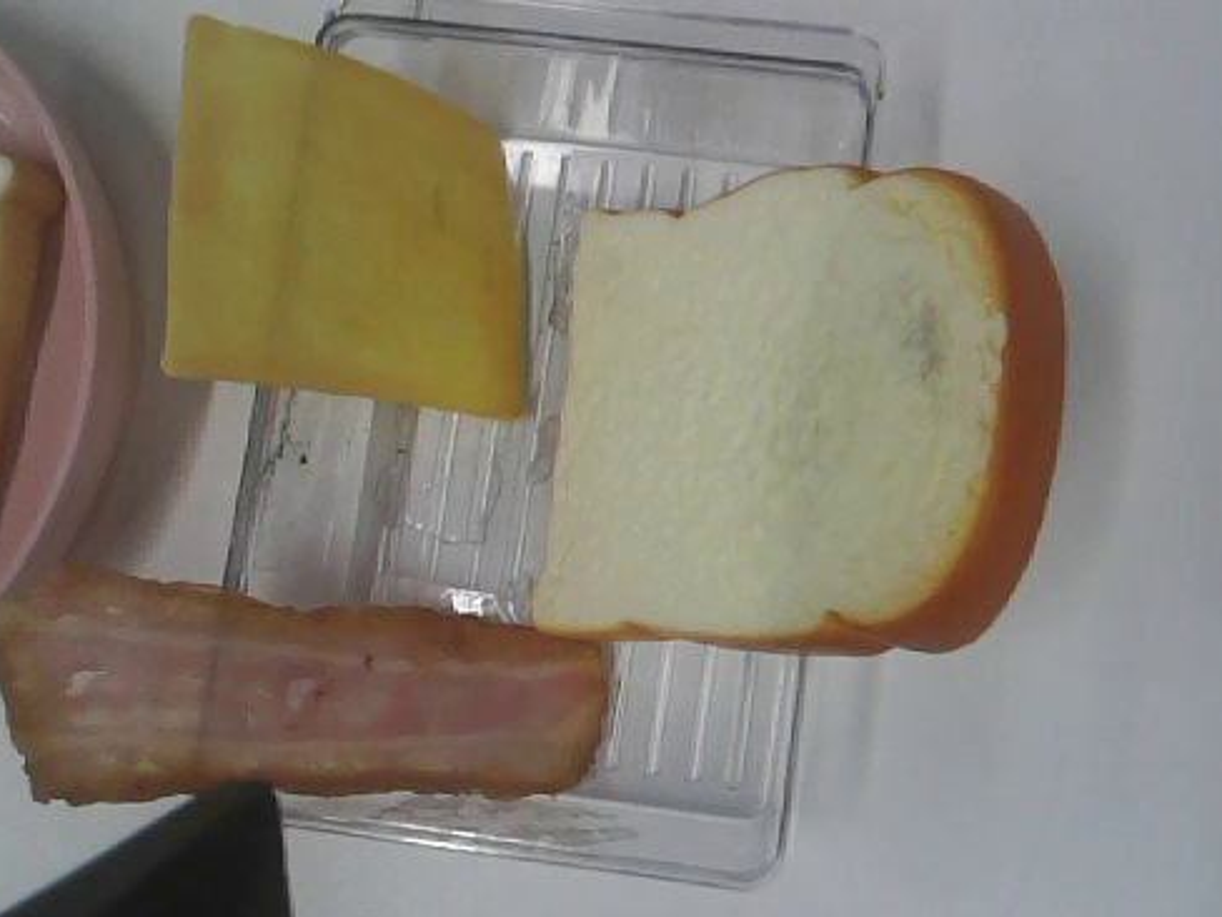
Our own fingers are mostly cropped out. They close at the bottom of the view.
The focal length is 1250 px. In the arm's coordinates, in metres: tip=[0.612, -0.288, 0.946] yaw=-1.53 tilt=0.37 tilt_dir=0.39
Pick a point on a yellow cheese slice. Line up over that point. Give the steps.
Yellow cheese slice: at (341, 236)
Spot straight below the gripper: (865, 665)
Error right in the image ≈ -0.123 m
Error up in the image ≈ 0.104 m
Image right, in the arm's axes = (cos(yaw), sin(yaw)) = (cos(-1.53), sin(-1.53)) = (0.041, -0.999)
Image up, in the arm's axes = (-sin(yaw), cos(yaw)) = (0.999, 0.041)
Move = error right × image right + error up × image up = -0.123 × (0.041, -0.999) + 0.104 × (0.999, 0.041) = (0.099, 0.127) m
New position = tip + move = (0.612, -0.288) + (0.099, 0.127) = (0.711, -0.161) m
Distance to move = √(0.099² + 0.127²) = 0.161 m
Already lined up (within 0.02 m)? 0.161 ≥ 0.02, so no
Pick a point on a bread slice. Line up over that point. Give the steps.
Bread slice: at (815, 399)
Spot straight below the gripper: (865, 665)
Error right in the image ≈ -0.008 m
Error up in the image ≈ 0.062 m
Image right, in the arm's axes = (cos(yaw), sin(yaw)) = (cos(-1.53), sin(-1.53)) = (0.041, -0.999)
Image up, in the arm's axes = (-sin(yaw), cos(yaw)) = (0.999, 0.041)
Move = error right × image right + error up × image up = -0.008 × (0.041, -0.999) + 0.062 × (0.999, 0.041) = (0.062, 0.011) m
New position = tip + move = (0.612, -0.288) + (0.062, 0.011) = (0.674, -0.277) m
Distance to move = √(0.062² + 0.011²) = 0.063 m
Already lined up (within 0.02 m)? 0.063 ≥ 0.02, so no
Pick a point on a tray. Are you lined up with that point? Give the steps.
Tray: at (381, 502)
Spot straight below the gripper: (865, 665)
Error right in the image ≈ -0.129 m
Error up in the image ≈ 0.043 m
Image right, in the arm's axes = (cos(yaw), sin(yaw)) = (cos(-1.53), sin(-1.53)) = (0.041, -0.999)
Image up, in the arm's axes = (-sin(yaw), cos(yaw)) = (0.999, 0.041)
Move = error right × image right + error up × image up = -0.129 × (0.041, -0.999) + 0.043 × (0.999, 0.041) = (0.038, 0.131) m
New position = tip + move = (0.612, -0.288) + (0.038, 0.131) = (0.650, -0.157) m
Distance to move = √(0.038² + 0.131²) = 0.136 m
Lined up (within 0.02 m)? 0.136 ≥ 0.02, so no
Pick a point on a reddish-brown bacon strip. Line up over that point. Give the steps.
Reddish-brown bacon strip: at (146, 690)
Spot straight below the gripper: (865, 665)
Error right in the image ≈ -0.149 m
Error up in the image ≈ 0.001 m
Image right, in the arm's axes = (cos(yaw), sin(yaw)) = (cos(-1.53), sin(-1.53)) = (0.041, -0.999)
Image up, in the arm's axes = (-sin(yaw), cos(yaw)) = (0.999, 0.041)
Move = error right × image right + error up × image up = -0.149 × (0.041, -0.999) + 0.001 × (0.999, 0.041) = (-0.005, 0.149) m
New position = tip + move = (0.612, -0.288) + (-0.005, 0.149) = (0.607, -0.139) m
Distance to move = √((-0.005)² + 0.149²) = 0.149 m
Already lined up (within 0.02 m)? 0.149 ≥ 0.02, so no
